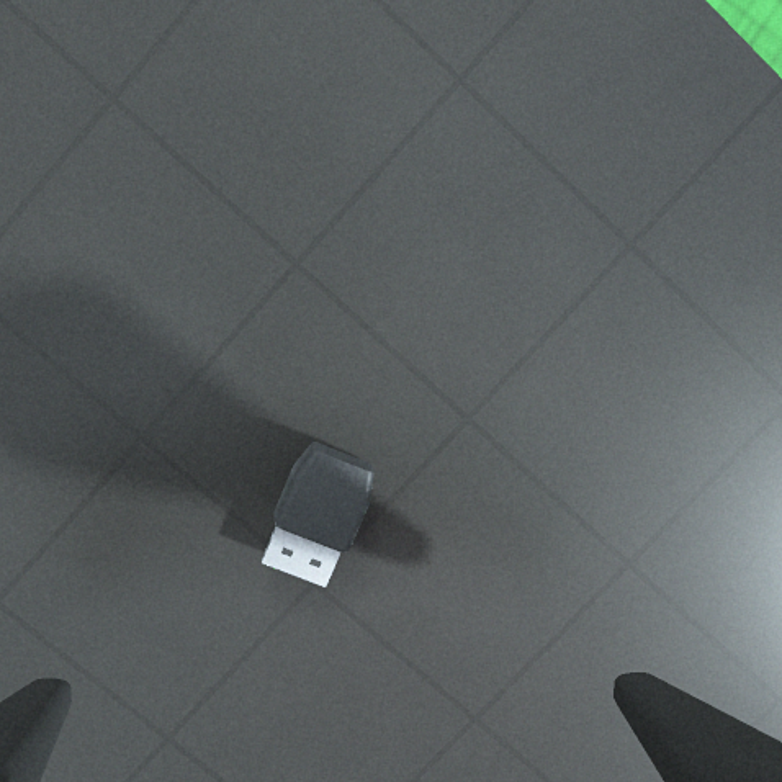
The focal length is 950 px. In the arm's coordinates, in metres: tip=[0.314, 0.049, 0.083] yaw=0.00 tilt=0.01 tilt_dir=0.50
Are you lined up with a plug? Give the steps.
Plug: pixel (318, 512)
Where the gripper would land: (333, 624)
Offset right in the picture ≈ -0.003 m
Offset up in the picture ≈ 0.028 m
Picture right, in the arm's axes = (cos(yaw), sin(yaw)) = (cos(0.00), sin(0.00)) = (1.000, 0.000)
Picture up, in the arm's axes = (-sin(yaw), cos(yaw)) = (0.000, 1.000)
Move = offset right × picture right + offset up × picture up = -0.003 × (1.000, 0.000) + 0.028 × (0.000, 1.000) = (-0.003, 0.028) m
Target = tip + move = (0.314, 0.049) + (-0.003, 0.028) = (0.311, 0.077) m
Length of the move = √((-0.003)² + 0.028²) = 0.028 m
Lined up (within 0.02 m)? 0.028 ≥ 0.02, so no
